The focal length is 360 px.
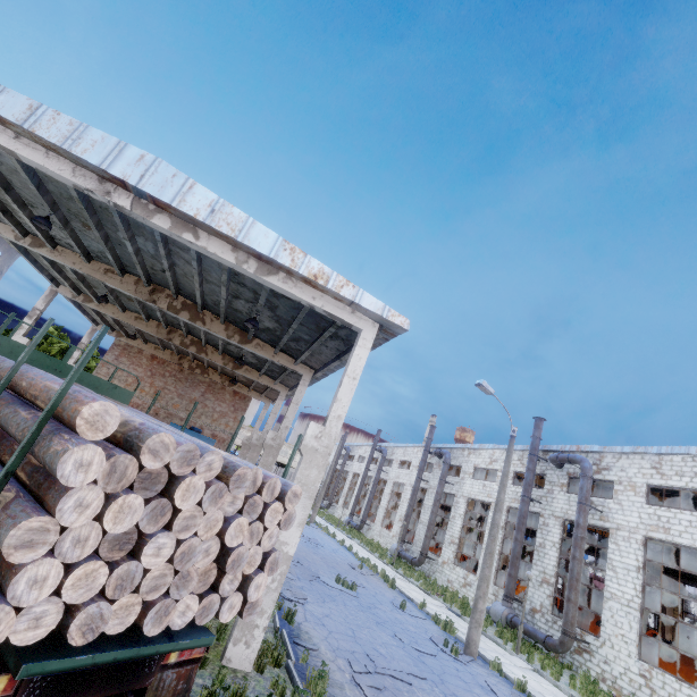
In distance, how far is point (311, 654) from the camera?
8.76 meters

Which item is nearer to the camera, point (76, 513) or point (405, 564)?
point (76, 513)

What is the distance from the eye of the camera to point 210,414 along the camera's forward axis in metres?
27.0

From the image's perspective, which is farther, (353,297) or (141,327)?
(141,327)

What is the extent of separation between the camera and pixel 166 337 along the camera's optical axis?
20.0 m

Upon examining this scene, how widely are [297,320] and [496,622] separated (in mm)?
21394

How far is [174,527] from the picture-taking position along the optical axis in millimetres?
3587

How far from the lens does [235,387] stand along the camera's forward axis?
27358 mm

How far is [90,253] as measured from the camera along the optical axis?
1384 cm

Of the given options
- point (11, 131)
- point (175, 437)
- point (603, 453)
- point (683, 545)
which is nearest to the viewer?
point (175, 437)

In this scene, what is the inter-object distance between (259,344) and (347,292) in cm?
754

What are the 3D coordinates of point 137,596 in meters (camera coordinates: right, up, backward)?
(-1.99, -2.34, -3.42)

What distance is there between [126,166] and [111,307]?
45.5 feet

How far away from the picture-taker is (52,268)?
15.9m

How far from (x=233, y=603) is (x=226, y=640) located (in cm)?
490

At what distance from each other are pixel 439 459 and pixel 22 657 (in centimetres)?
3622

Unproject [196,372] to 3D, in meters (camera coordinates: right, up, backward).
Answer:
(-11.21, -1.79, -26.68)

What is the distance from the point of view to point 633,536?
716 inches

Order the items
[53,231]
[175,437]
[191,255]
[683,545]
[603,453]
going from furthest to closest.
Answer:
[603,453] > [683,545] > [53,231] > [191,255] > [175,437]

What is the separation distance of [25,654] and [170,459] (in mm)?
1700

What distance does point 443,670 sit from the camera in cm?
1113

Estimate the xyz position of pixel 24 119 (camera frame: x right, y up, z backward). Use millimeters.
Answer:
(-6849, 4829, -7609)

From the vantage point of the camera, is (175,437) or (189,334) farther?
(189,334)
